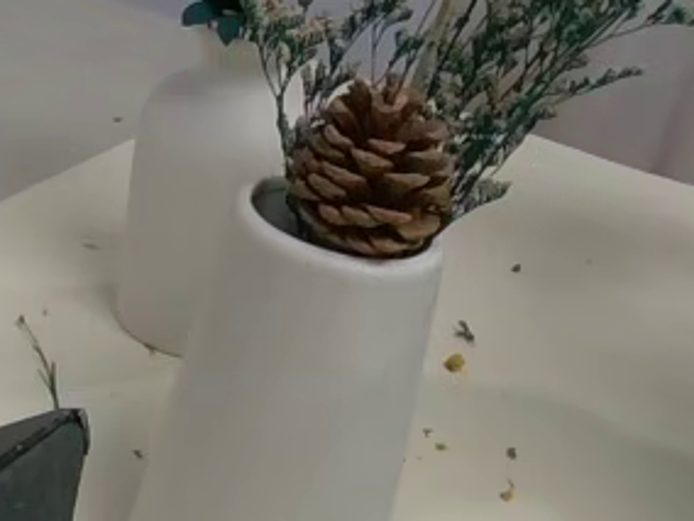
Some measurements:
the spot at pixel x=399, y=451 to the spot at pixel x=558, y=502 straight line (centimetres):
15.2
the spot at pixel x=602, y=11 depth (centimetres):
23.2
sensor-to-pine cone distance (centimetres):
21.9
